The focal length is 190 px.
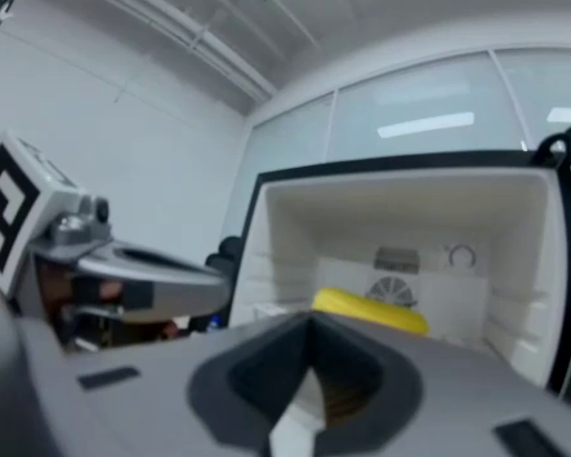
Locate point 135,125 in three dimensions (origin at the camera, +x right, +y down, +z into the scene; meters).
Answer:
(-1.321, -0.860, 1.366)

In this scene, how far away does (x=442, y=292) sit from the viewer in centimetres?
25.7

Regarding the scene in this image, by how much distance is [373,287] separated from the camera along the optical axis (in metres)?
0.338

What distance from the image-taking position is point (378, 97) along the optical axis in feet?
3.166

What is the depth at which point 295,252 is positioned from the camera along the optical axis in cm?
36.5

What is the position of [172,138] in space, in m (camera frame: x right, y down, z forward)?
(-1.068, -0.811, 1.594)

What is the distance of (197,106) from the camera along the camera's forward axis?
1.725 m

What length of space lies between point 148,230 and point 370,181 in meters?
1.839

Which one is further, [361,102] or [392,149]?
[361,102]

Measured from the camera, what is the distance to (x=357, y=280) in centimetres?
36.3

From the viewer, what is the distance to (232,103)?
1994mm

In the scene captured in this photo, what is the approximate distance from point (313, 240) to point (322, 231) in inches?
1.37

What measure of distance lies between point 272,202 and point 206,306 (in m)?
0.214

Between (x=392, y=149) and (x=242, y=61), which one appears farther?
(x=242, y=61)

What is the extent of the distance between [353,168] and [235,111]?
2.324 m

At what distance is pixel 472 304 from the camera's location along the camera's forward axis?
0.220 metres

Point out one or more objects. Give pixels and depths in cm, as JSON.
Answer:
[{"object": "corn", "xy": [370, 314], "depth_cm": 19.7}]

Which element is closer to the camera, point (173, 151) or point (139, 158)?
point (139, 158)
